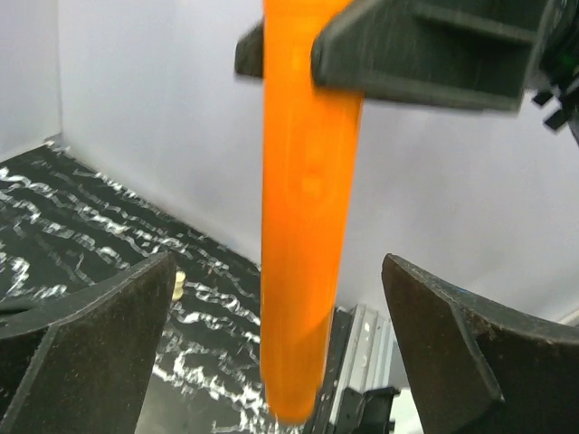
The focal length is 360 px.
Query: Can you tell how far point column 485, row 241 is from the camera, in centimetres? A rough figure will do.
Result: Somewhere near 56 centimetres.
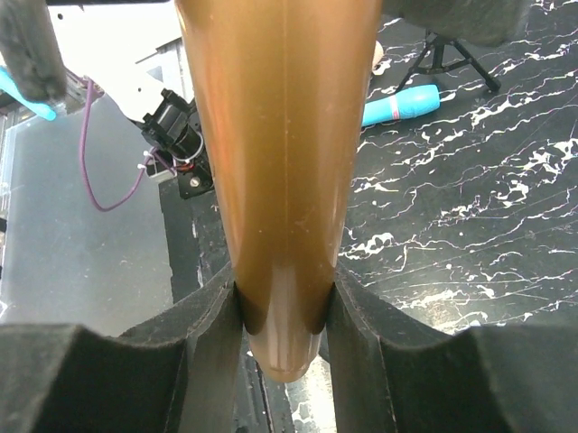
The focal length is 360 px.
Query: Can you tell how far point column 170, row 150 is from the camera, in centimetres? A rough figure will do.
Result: Somewhere near 62 centimetres.
